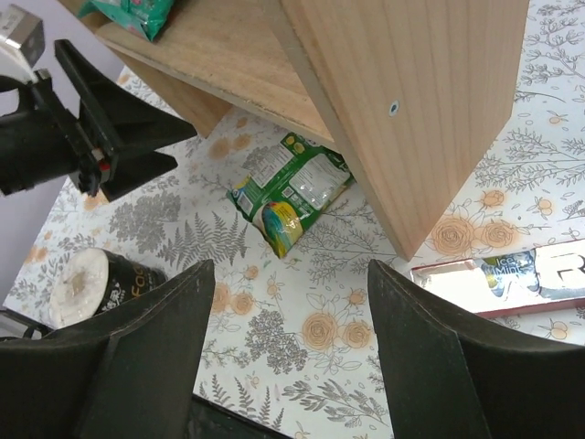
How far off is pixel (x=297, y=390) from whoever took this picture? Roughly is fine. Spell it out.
three hundred seventy-three millimetres
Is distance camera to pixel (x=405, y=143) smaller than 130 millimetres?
no
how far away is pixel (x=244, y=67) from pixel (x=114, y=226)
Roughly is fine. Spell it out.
four hundred forty-three millimetres
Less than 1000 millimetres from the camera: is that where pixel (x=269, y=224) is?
yes
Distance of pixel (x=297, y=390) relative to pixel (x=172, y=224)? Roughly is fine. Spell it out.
three hundred nine millimetres
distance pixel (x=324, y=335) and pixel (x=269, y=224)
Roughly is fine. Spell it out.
one hundred forty-six millimetres
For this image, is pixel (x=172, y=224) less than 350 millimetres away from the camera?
no
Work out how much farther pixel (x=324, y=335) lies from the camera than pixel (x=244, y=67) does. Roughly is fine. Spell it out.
one hundred fifteen millimetres
